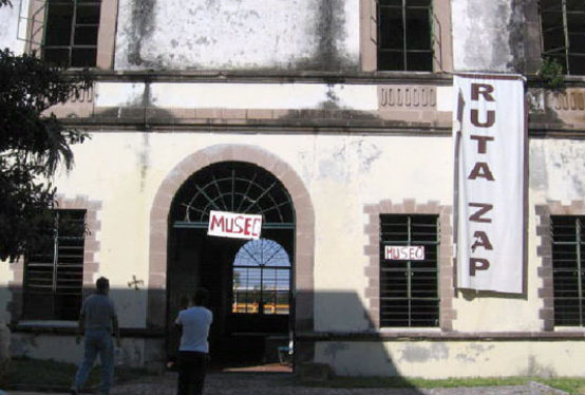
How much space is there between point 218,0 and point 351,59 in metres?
2.67

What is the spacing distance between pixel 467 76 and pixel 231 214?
15.9ft

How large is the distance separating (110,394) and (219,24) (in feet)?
22.1

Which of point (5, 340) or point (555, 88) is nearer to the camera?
point (5, 340)

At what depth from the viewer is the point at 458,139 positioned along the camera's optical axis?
12.7 m

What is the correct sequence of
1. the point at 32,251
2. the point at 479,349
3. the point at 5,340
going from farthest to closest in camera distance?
the point at 479,349
the point at 32,251
the point at 5,340

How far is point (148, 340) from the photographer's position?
12243 mm

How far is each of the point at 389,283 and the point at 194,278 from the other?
5.30 m

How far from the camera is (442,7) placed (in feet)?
43.4

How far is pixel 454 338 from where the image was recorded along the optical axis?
12.2 m

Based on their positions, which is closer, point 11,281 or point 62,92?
point 62,92

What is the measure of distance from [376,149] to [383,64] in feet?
6.33

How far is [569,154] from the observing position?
1290 centimetres

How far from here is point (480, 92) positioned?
12847 mm

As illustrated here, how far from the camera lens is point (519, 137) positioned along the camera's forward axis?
12775mm

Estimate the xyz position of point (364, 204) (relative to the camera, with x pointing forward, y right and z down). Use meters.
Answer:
(12.56, 1.25, 0.12)

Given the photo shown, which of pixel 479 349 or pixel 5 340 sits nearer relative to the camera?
pixel 5 340

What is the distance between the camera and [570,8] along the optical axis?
1380cm

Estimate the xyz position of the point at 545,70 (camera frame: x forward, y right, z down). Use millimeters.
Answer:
(12988, 4538, -2283)

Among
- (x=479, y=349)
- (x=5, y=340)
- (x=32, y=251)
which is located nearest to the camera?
(x=5, y=340)

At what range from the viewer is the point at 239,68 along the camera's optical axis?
42.7ft

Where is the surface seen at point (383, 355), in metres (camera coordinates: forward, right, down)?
(12.16, 1.53, 2.64)

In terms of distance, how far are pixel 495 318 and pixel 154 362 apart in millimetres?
5791
